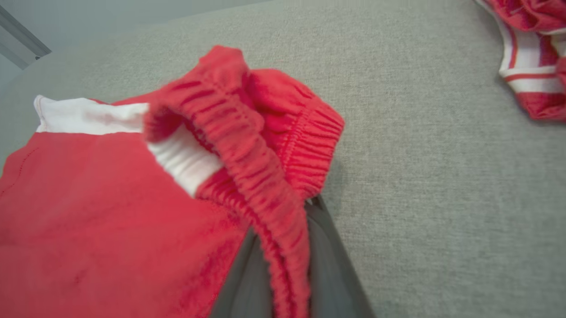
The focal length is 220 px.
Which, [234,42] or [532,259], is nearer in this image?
[532,259]

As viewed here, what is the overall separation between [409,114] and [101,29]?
0.916 meters

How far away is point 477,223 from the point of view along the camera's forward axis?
0.105 meters

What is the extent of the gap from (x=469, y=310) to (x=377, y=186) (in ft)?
0.214

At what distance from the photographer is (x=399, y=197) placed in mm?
118

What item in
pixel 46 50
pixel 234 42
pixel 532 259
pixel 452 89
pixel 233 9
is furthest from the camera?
pixel 46 50

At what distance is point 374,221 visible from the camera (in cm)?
11.5

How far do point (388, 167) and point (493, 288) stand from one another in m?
0.070

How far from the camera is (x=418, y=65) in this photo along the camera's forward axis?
16.0 cm

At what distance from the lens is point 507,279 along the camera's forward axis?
93 millimetres

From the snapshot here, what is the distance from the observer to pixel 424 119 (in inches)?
5.38

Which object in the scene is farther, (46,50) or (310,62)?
(46,50)

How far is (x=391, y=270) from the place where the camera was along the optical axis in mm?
104

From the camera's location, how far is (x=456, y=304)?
0.093 meters

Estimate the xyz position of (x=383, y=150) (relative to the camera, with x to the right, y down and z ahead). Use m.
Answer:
(0.060, -0.005, 0.132)

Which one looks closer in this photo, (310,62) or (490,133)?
(490,133)

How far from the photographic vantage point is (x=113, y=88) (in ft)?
0.768

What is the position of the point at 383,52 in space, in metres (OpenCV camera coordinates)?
(0.080, -0.084, 0.175)

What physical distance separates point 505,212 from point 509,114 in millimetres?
62

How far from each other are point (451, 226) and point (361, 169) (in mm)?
51

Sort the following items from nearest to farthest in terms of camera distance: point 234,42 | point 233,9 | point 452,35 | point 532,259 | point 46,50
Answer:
point 532,259 → point 452,35 → point 234,42 → point 233,9 → point 46,50

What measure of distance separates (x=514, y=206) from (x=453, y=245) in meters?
0.038

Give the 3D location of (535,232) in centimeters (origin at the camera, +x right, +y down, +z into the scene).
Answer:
(11.8, 3.5, 9.8)
